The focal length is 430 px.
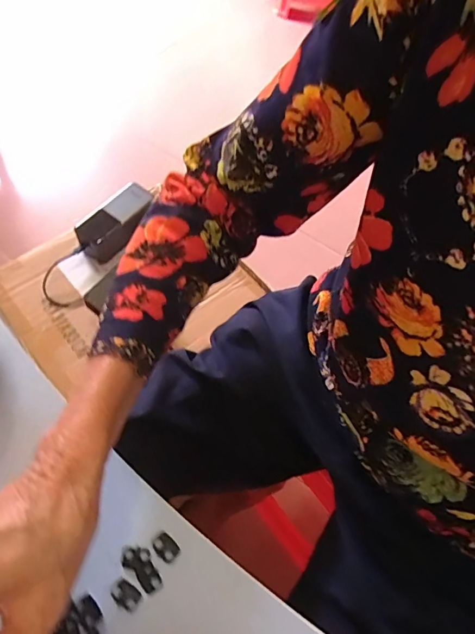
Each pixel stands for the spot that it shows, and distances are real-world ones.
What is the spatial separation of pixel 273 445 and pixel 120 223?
408 mm

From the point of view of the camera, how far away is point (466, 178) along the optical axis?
22.9 centimetres

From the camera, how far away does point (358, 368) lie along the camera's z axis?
14.20 inches

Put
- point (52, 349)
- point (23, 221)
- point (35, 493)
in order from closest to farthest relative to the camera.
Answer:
point (35, 493)
point (52, 349)
point (23, 221)

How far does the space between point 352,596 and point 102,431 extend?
0.312 m

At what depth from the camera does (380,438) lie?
37.3 cm

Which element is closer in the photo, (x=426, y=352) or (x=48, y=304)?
(x=426, y=352)

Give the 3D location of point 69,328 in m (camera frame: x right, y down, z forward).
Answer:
(-0.242, 0.017, 0.626)

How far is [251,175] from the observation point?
302 mm

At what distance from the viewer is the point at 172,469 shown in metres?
0.427

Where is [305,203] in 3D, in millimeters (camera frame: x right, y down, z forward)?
(53, -89, 341)

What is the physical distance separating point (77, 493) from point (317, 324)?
0.296 m

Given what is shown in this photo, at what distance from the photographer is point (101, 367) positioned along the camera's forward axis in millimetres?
262

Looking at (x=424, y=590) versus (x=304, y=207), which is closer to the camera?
(x=304, y=207)

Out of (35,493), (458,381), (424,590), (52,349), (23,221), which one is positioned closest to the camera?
(35,493)

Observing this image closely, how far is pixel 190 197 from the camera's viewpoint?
0.317m

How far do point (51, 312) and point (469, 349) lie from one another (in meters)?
0.558

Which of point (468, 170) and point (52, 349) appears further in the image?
point (52, 349)

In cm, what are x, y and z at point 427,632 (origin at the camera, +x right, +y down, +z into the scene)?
(17.1, 28.4, 38.9)

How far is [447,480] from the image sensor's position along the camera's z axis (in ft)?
1.148

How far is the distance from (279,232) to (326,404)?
20.1 centimetres

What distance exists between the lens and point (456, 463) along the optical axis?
315 millimetres

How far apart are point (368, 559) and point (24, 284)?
0.578m
